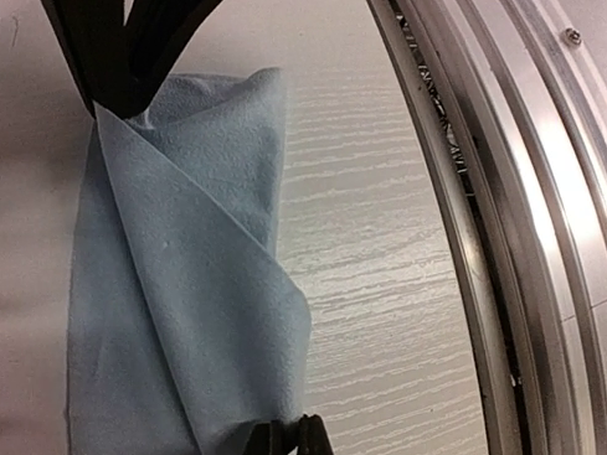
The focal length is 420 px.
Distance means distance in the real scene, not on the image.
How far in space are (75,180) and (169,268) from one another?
4.4 cm

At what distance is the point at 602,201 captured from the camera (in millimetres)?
149

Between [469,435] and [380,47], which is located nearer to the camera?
[469,435]

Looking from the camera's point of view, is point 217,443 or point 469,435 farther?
point 469,435

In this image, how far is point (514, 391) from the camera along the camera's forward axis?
133 mm

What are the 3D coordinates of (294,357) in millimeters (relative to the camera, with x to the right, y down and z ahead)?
(-2, 35, 110)

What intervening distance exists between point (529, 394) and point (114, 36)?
173 millimetres

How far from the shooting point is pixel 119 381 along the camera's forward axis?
4.20 inches

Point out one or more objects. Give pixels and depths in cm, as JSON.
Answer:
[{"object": "metal rail", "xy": [535, 243], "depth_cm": 13.7}, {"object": "cloth", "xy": [175, 305], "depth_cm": 11.0}]

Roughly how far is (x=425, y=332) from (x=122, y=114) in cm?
11.7

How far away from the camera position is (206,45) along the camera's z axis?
14.3 centimetres

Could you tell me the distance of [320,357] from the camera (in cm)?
12.1

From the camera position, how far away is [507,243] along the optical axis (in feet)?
0.47

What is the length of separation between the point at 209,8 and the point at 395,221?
88mm

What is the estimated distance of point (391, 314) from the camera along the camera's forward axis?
5.11 inches

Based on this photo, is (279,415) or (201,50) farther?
(201,50)

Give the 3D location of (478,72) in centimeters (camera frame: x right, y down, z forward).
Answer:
(7.1, -6.2, 15.3)

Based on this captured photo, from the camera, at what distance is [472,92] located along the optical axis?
154 mm
